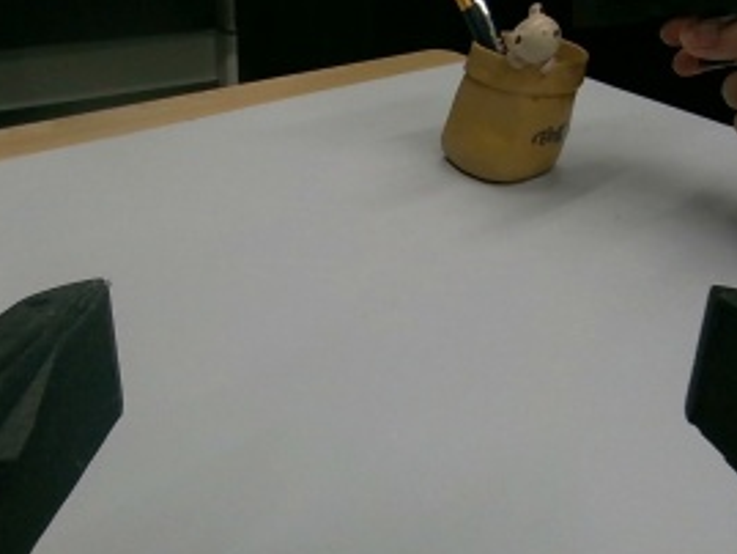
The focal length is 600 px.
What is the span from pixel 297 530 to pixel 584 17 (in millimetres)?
314

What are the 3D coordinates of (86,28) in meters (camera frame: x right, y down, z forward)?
(-0.741, -0.651, 1.520)

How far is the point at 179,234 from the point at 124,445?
13.6 cm

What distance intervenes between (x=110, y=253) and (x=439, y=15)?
3.955 ft

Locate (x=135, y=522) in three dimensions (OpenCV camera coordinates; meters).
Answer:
(-0.072, 0.076, 0.180)

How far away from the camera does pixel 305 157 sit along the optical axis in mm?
400

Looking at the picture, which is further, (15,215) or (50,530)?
(15,215)

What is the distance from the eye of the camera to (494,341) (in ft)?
0.878

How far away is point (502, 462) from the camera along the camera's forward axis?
21.5 cm

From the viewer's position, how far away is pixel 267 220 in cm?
33.1

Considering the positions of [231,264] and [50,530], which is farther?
[231,264]

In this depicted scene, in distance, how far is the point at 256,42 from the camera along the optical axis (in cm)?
179.6

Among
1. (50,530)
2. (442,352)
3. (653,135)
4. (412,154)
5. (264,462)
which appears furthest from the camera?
(653,135)

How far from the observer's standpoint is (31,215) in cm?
31.0

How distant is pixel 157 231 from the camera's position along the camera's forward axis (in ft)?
1.015

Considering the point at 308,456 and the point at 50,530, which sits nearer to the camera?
the point at 50,530

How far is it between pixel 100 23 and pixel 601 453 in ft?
5.573

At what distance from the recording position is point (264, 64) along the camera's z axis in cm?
185.1

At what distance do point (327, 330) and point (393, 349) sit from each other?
1.18 inches

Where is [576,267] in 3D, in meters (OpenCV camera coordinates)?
(0.111, -0.005, 0.322)

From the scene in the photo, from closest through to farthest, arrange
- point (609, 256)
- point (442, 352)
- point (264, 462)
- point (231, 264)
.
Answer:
point (264, 462) → point (442, 352) → point (231, 264) → point (609, 256)

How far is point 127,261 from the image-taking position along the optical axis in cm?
28.6
